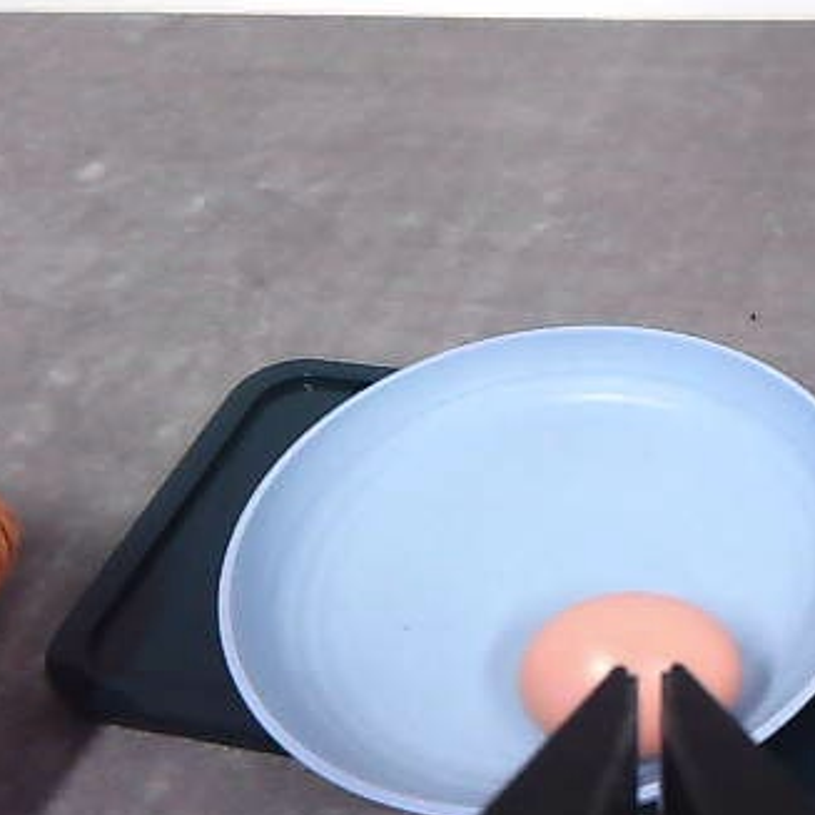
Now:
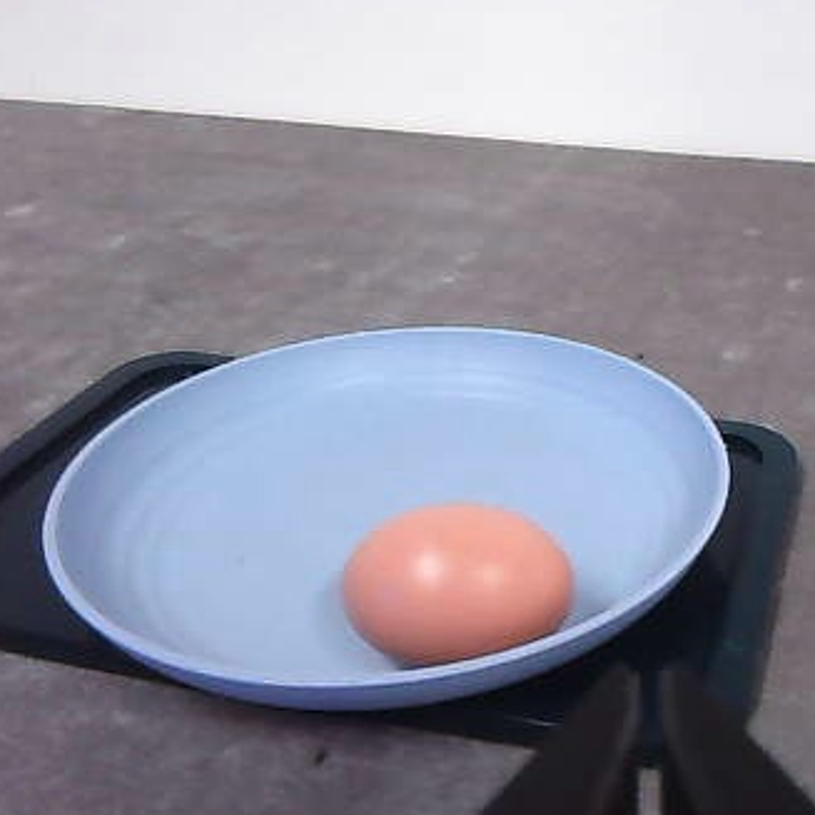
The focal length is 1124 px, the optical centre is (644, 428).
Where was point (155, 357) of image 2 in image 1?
[274, 368]
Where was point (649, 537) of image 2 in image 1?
[800, 574]
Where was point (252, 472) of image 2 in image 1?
[396, 515]
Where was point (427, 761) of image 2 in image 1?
out of view
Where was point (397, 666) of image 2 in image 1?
hidden
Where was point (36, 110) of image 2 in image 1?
[75, 26]
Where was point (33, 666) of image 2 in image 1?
[233, 757]
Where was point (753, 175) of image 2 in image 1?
out of view
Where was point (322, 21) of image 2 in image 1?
out of view
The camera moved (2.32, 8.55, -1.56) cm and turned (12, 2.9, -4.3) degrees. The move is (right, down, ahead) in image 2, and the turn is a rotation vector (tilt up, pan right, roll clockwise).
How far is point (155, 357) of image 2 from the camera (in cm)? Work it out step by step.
Match in image 1: (274, 368)
Lens distortion: small
Corrected for the turn = (274, 368) rotated by (-12, -2.9, 4.3) degrees = (203, 575)
Parallax in y = 575 - 357 = 218 px
Pixels from centre = 575 - 428 = 147 px
Depth = (focal length × move down - pixels from centre × move ahead) / parallax = (1124 × 8.55 - 147 × (-1.56)) / 218 = (9610.2 - (-229.32)) / 218 = 9839.52 / 218 = 45.1 cm
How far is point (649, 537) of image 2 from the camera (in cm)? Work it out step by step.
Match in image 1: (800, 574)
Lens distortion: small
Corrected for the turn = (800, 574) rotated by (-12, -2.9, 4.3) degrees = (728, 832)
Parallax in y = 832 - 537 = 295 px
Pixels from centre = 832 - 428 = 404 px
Depth = (focal length × move down - pixels from centre × move ahead) / parallax = (1124 × 8.55 - 404 × (-1.56)) / 295 = (9610.2 - (-630.24)) / 295 = 10240.44 / 295 = 34.7 cm
